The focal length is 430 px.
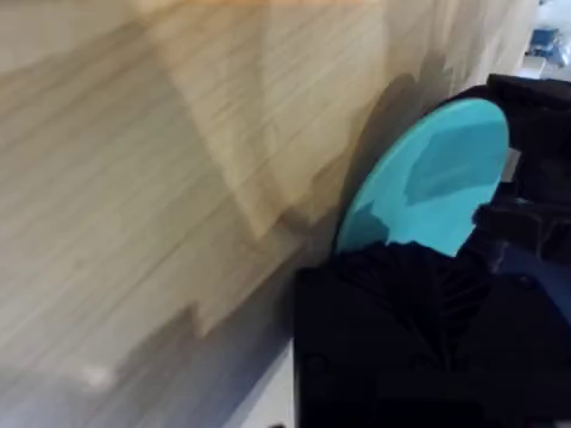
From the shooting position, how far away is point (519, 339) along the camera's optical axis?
0.437 feet

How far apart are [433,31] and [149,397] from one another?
206 mm

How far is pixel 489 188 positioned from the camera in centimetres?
21.3

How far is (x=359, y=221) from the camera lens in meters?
0.18

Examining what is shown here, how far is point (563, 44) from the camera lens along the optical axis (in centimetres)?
197.9

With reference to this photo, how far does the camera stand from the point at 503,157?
0.20m

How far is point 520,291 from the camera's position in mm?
154

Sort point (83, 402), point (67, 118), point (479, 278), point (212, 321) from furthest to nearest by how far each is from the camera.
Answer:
point (479, 278), point (212, 321), point (83, 402), point (67, 118)

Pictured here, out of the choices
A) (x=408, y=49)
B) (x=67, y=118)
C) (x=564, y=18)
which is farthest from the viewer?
(x=564, y=18)

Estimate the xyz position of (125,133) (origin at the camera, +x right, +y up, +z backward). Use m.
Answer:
(-0.027, 0.013, -0.072)

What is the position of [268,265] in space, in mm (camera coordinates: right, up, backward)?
(-5, -16, -135)

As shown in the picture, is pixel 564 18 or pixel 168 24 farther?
pixel 564 18

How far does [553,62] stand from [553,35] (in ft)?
0.40

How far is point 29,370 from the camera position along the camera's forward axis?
70 millimetres

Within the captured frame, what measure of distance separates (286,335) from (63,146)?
0.12m

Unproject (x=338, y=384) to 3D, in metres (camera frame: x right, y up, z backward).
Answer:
(0.015, -0.048, -0.120)

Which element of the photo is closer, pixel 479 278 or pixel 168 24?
pixel 168 24

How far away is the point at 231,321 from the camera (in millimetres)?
125

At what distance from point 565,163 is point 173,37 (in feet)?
0.80

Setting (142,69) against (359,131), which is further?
(359,131)

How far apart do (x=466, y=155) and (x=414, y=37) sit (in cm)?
5.7

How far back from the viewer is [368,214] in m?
0.18

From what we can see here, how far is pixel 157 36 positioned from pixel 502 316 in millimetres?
133
